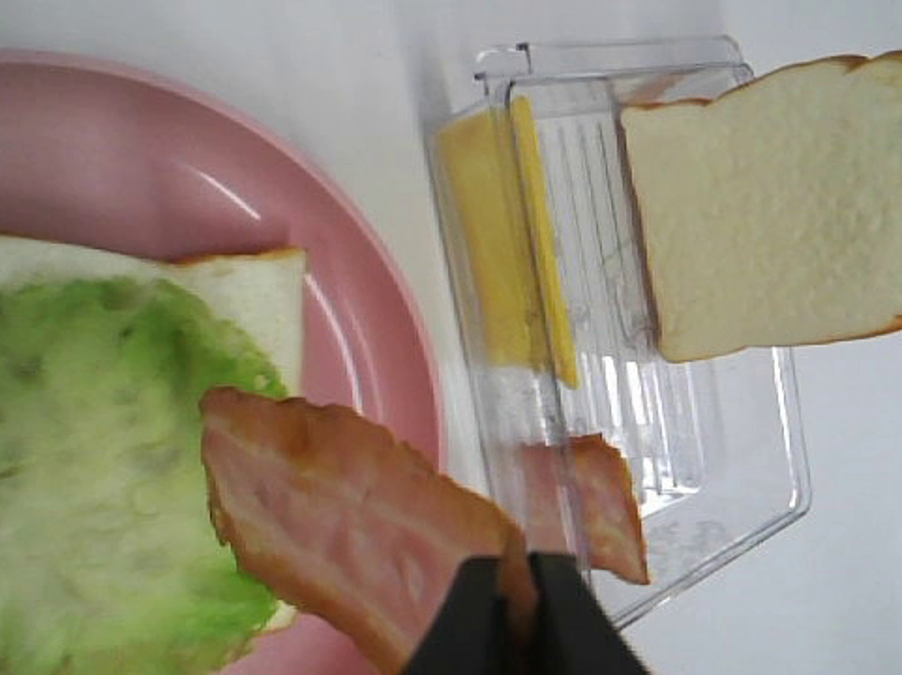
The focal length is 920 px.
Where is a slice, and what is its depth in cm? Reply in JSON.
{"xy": [822, 203], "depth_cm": 33.8}
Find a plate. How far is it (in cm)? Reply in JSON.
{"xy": [47, 147], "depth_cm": 23.8}
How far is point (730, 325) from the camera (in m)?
0.37
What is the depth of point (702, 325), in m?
0.38
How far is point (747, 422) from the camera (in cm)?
44.6
